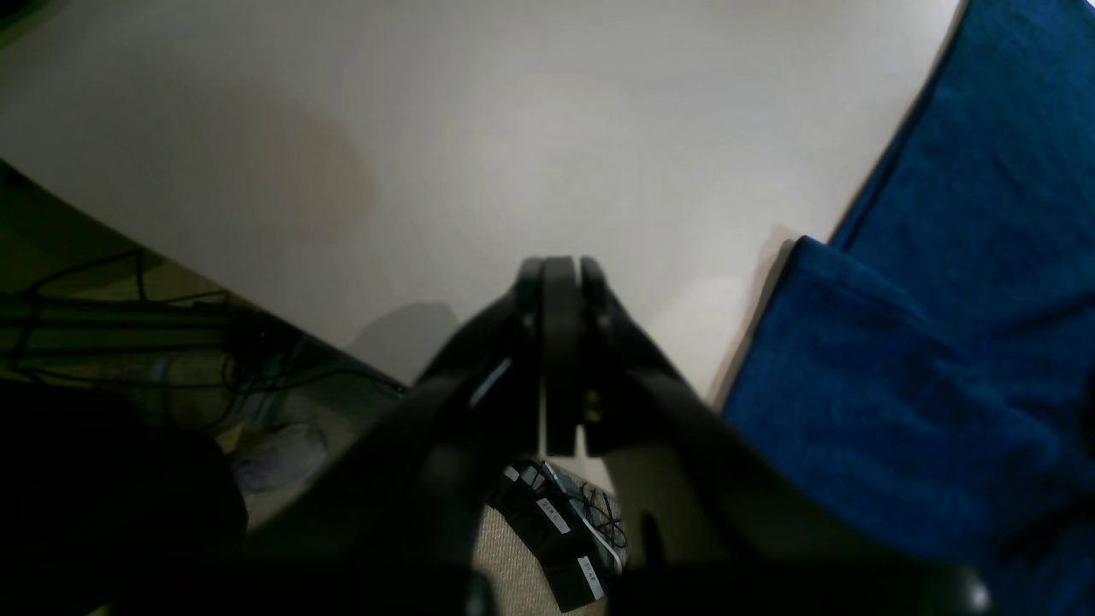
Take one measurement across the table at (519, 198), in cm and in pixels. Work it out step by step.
True size ≈ 31.3 cm
Edges: (62, 198), (851, 198)
Apparent size = 851 - 62 = 789 px
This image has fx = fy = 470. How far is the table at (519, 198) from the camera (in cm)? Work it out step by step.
Depth = focal length × true size / apparent size = 470 × 31.3 / 789 = 18.6 cm
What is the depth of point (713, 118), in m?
0.188
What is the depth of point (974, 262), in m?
0.189
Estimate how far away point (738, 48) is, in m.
0.190
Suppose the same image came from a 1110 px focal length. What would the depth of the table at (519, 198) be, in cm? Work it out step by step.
Depth = focal length × true size / apparent size = 1110 × 31.3 / 789 = 44.0 cm
